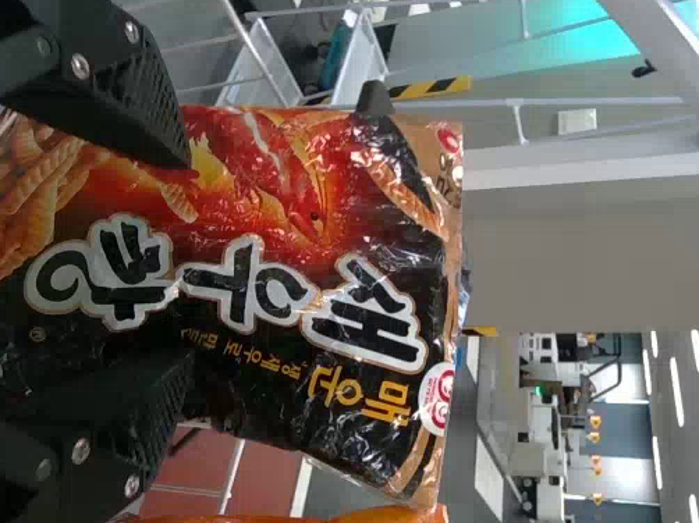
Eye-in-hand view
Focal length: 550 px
**How far back from the lens is point (500, 230)? A rough figure will do. Don't use digits.**
One hundred seventy centimetres.

**Checking: how far is point (524, 445) from my camera right now? A rough figure will do. Don't use digits.**
Six hundred ninety-six centimetres.

**In this picture, how far from the camera is point (465, 47)? A rough figure will do. Don't use digits.**
Two hundred nineteen centimetres.

**Please report the distance between the lens and point (692, 267). A rough figure will do. Don't use digits.**
One hundred sixty-one centimetres.

**Now find how far point (343, 77) is from point (618, 54). A rough figure will do. Don't use digits.**
Ninety-three centimetres.

**In this picture, how far from the camera is point (244, 64)? A rough figure will do. Don't use digits.**
One hundred ninety-seven centimetres.

